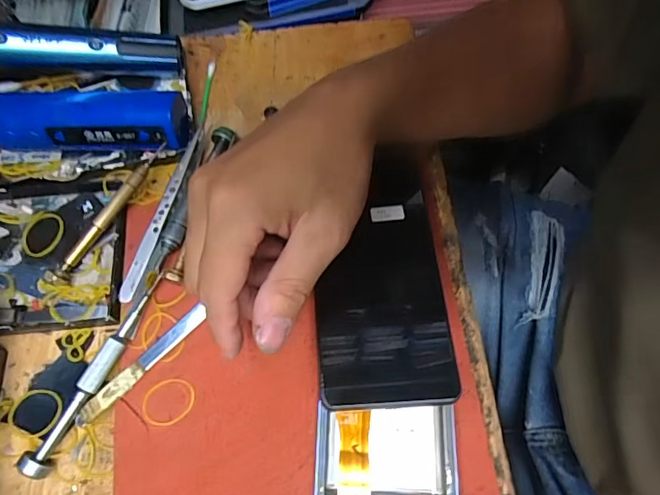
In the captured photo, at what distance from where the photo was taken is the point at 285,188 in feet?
0.69

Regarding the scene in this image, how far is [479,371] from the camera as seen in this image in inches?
10.83

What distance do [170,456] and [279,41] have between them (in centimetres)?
30.3

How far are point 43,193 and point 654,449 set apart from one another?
0.44 m

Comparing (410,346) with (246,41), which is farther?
(410,346)

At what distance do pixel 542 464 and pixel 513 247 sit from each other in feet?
0.61

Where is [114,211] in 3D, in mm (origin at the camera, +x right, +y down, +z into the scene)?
(-138, -23, 298)

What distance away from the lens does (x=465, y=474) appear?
250 millimetres

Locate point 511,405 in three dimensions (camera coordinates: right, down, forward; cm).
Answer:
(16.9, 14.8, 44.2)

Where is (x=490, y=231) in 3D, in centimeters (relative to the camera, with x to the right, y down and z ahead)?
(14.7, -1.5, 43.4)

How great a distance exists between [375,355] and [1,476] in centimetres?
82.9

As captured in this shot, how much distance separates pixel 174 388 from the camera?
0.885 ft

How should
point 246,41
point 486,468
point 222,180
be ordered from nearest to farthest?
point 222,180 → point 486,468 → point 246,41

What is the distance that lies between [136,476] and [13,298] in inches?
5.41

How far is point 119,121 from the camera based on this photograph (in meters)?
0.30

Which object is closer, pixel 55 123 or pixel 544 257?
pixel 55 123

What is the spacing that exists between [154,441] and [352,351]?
78.1 cm

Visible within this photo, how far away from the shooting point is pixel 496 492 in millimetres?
248

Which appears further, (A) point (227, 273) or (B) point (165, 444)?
(B) point (165, 444)

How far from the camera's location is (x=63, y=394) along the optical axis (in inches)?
10.61

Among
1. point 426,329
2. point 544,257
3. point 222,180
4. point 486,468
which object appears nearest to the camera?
point 222,180

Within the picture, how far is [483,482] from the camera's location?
24.9 cm

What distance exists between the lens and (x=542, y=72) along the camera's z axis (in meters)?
0.32
